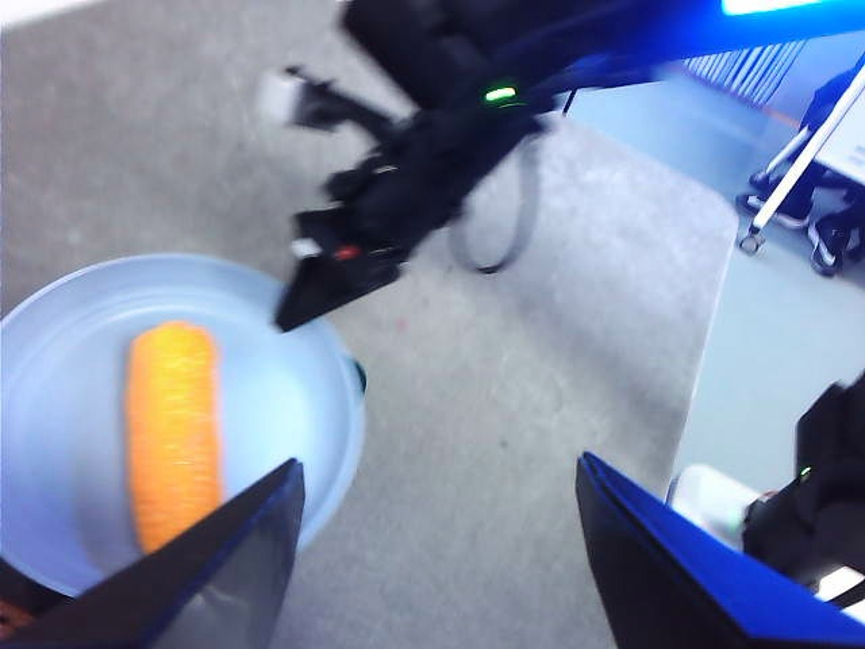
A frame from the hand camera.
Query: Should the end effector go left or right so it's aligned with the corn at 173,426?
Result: Left
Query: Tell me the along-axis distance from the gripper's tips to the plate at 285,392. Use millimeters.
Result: About 236mm
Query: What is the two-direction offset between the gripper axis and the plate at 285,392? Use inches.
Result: Left by 3.9in, then down by 4.0in
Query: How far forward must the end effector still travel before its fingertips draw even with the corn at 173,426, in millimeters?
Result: About 171mm
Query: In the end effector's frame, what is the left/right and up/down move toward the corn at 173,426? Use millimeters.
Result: Left by 138mm, then down by 88mm
